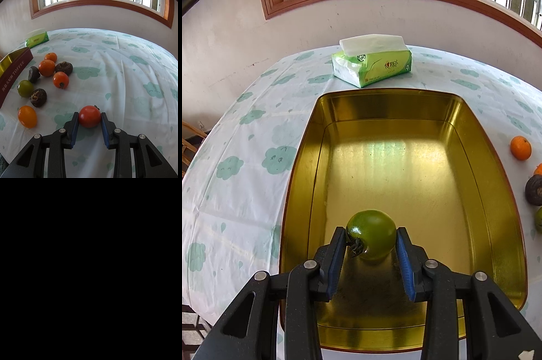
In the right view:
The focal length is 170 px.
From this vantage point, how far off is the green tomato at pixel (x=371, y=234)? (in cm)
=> 11.2 centimetres.
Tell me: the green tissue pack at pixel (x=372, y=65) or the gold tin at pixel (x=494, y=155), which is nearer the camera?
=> The gold tin.
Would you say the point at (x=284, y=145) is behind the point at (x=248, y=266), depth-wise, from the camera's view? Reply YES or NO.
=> YES.
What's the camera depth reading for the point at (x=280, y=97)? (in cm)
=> 29.0 centimetres.
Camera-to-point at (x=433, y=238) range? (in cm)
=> 13.7 centimetres.
